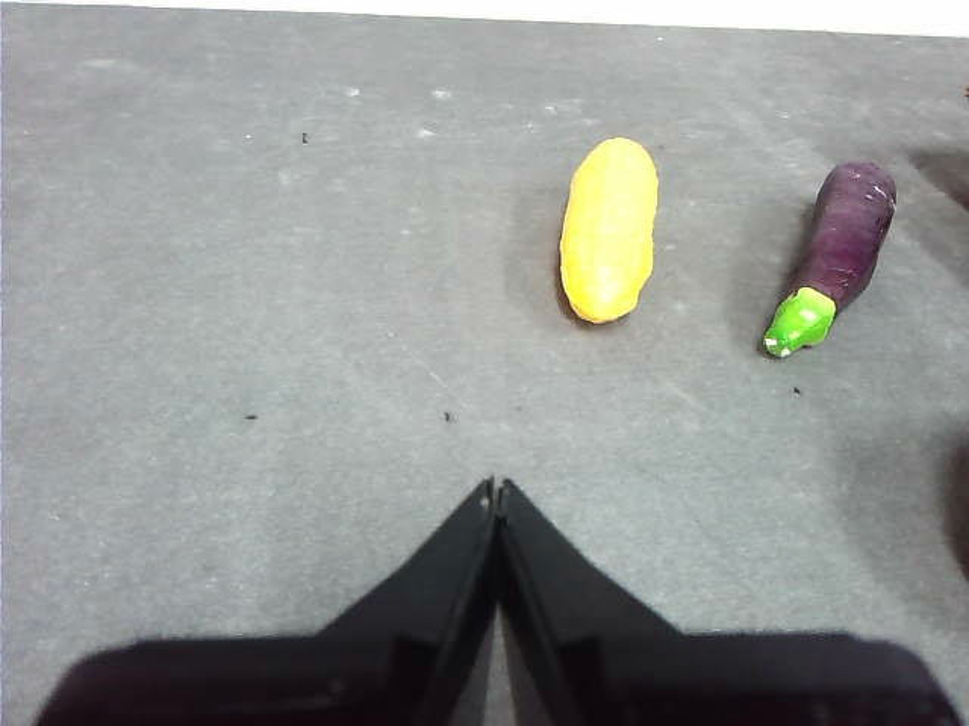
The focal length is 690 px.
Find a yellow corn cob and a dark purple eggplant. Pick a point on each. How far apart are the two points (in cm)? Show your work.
Yellow corn cob: pixel (613, 192), depth ≈ 32.2 cm
Dark purple eggplant: pixel (856, 197), depth ≈ 34.3 cm
Offset in the image plane ≈ 12.3 cm
Depth offset = 34.3 - 32.2 = 2.1 cm
Straight-line distance = √(offset in the image plane² + depth offset²) = √(12.3² + 2.1²) = 12.5 cm
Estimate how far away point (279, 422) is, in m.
0.252
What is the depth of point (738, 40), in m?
0.647
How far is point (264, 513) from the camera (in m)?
0.223
